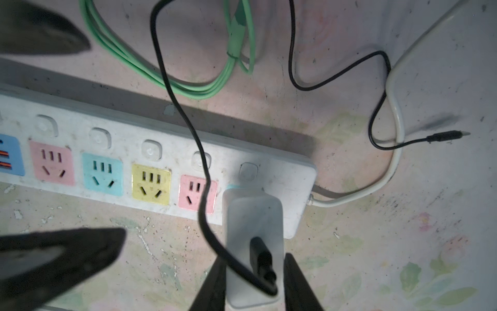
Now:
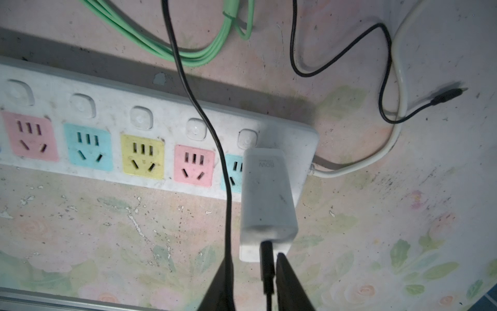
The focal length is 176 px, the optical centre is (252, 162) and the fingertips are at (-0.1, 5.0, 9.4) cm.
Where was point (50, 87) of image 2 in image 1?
[73, 122]
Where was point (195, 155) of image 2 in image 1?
[199, 184]
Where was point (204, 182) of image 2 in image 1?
[207, 209]
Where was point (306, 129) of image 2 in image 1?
[304, 163]
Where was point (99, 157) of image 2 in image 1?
[110, 183]
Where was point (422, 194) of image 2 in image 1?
[430, 217]
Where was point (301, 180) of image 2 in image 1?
[299, 211]
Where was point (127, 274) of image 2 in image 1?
[135, 291]
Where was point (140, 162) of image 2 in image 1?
[148, 189]
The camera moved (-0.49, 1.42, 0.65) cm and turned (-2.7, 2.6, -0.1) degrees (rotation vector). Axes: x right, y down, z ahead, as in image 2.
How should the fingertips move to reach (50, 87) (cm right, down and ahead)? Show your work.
Match in image 1: (73, 122)
Lens distortion: small, but non-square pixels can throw off triangulation
Depth ≈ 12.6 cm
Right of the camera ≈ -14.5 cm
Down from the camera ≈ -5.1 cm
From the fingertips = (right, down, depth) − fingertips = (-14.5, -5.1, 12.6) − (-0.1, 5.0, 9.4) = (-14.4, -10.1, 3.2) cm
Between the fingers? no
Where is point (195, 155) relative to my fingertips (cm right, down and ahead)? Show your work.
Match in image 1: (199, 184)
Lens distortion: small, but non-square pixels can throw off triangulation
Depth ≈ 14.9 cm
Right of the camera = (x − centre x) × depth / focal length = (195 − 252) × 14.9 / 176 = -4.8 cm
Down from the camera = (y − centre y) × depth / focal length = (155 − 162) × 14.9 / 176 = -0.6 cm
From the fingertips = (right, down, depth) − fingertips = (-4.8, -0.6, 14.9) − (-0.1, 5.0, 9.4) = (-4.7, -5.6, 5.5) cm
Between the fingers? no
